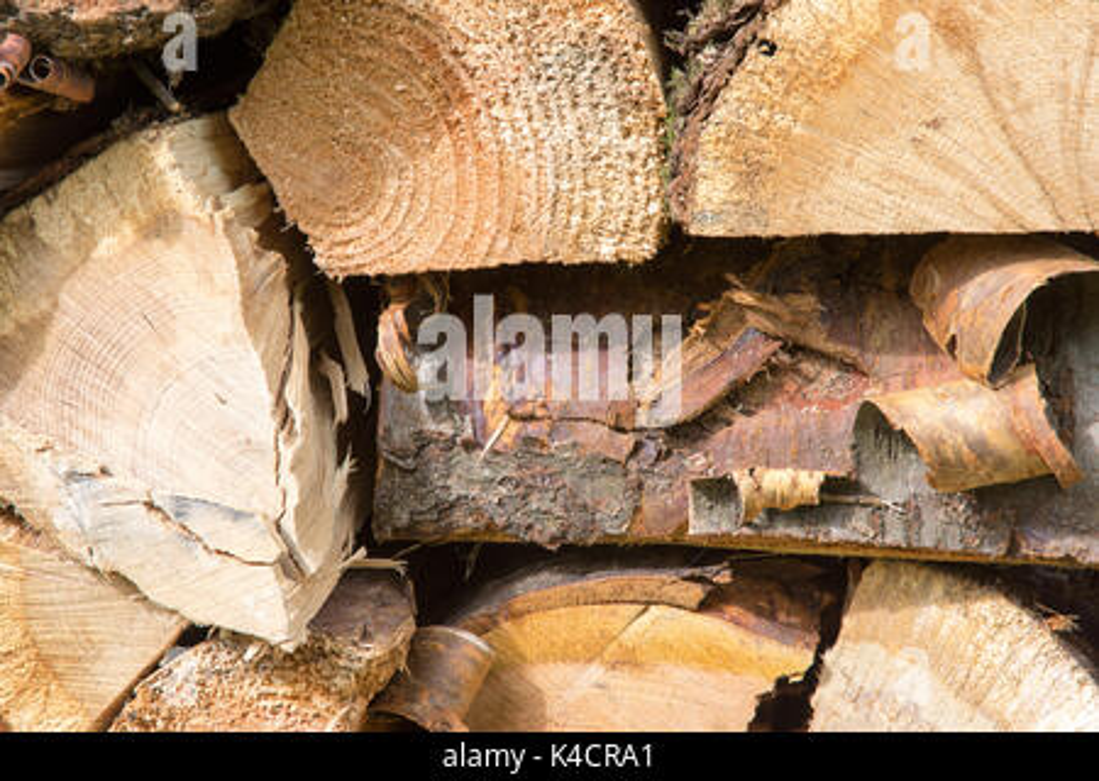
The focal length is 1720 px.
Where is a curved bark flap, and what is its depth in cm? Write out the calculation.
Pixel: (980, 433)
Edges: (860, 411), (1070, 455)
Apparent size = √((1070 − 860)² + (455 − 411)²) = 215 px
Physical size ≈ 6.0 cm
Distance = focal length × physical size / apparent size = 1720 × 6.0 / 215 = 48.0 cm
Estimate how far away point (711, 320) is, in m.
0.520
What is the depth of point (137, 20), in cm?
45.9
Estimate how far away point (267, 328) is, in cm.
49.8
